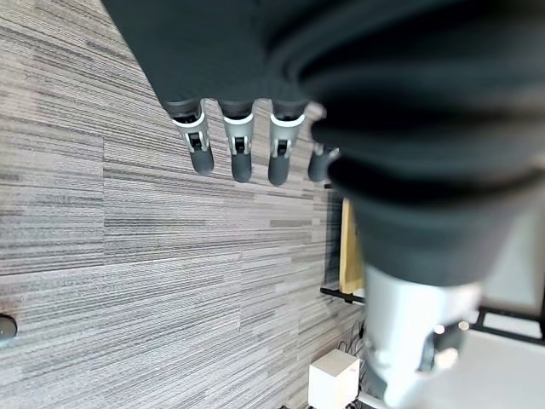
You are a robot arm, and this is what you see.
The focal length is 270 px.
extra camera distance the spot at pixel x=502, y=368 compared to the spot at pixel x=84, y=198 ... 94.0 cm
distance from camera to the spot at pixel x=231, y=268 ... 87.4 cm
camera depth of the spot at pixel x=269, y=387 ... 104.8 cm
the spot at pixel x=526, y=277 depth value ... 100.7 cm
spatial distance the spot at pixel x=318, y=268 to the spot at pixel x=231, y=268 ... 53.6 cm
